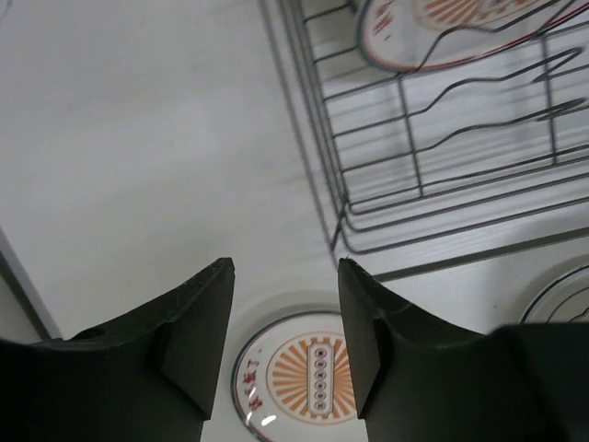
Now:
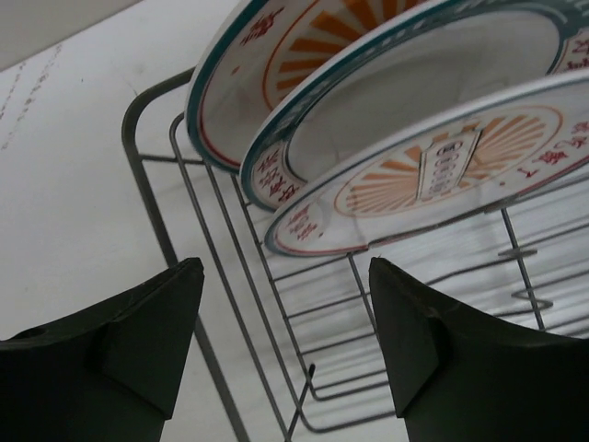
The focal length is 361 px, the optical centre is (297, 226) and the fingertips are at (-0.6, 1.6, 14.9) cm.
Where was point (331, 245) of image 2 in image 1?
[390, 57]
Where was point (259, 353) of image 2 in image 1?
[311, 173]
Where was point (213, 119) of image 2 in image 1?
out of view
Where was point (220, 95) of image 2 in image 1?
out of view
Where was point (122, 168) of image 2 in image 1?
out of view
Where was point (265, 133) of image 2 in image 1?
out of view
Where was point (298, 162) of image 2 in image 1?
out of view
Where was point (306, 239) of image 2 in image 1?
[377, 36]
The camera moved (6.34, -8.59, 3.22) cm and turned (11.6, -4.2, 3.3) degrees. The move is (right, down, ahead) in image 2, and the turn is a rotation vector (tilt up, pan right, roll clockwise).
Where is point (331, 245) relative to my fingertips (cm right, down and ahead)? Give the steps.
Same point in image 1: (390, 57)
Lens distortion: small
Corrected for the turn = (390, 57) rotated by (-11.6, 4.2, -3.3) degrees = (404, 132)
Disparity in y = 132 − 245 = -113 px
Pixels from centre = 132 − 226 = -94 px
Depth = (focal length × move down − pixels from centre × move ahead) / disparity = (361 × (-8.59) − (-94) × 3.22) / (-113) = (-3100.99 − (-302.68)) / (-113) = -2798.31 / (-113) = 24.8 cm
Right of the camera = (x − centre x) × depth / focal length = (331 − 297) × 24.8 / 361 = 2.3 cm
Down from the camera = (y − centre y) × depth / focal length = (245 − 226) × 24.8 / 361 = 1.3 cm
From the fingertips = (right, down, depth) − fingertips = (2.3, 1.3, 24.8) − (-0.6, 1.6, 14.9) = (2.9, -0.3, 9.9) cm
Between the fingers? no
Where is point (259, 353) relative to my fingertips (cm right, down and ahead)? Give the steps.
Same point in image 1: (311, 173)
Lens distortion: small
Corrected for the turn = (311, 173) rotated by (-11.6, 4.2, -3.3) degrees = (336, 245)
Disparity in y = 245 − 353 = -108 px
Pixels from centre = 245 − 226 = 19 px
Depth = (focal length × move down − pixels from centre × move ahead) / disparity = (361 × (-8.59) − 19 × 3.22) / (-108) = (-3100.99 − 61.18) / (-108) = -3162.17 / (-108) = 29.3 cm
Right of the camera = (x − centre x) × depth / focal length = (259 − 297) × 29.3 / 361 = -3.1 cm
Down from the camera = (y − centre y) × depth / focal length = (353 − 226) × 29.3 / 361 = 10.3 cm
From the fingertips = (right, down, depth) − fingertips = (-3.1, 10.3, 29.3) − (-0.6, 1.6, 14.9) = (-2.5, 8.7, 14.4) cm
Between the fingers? no
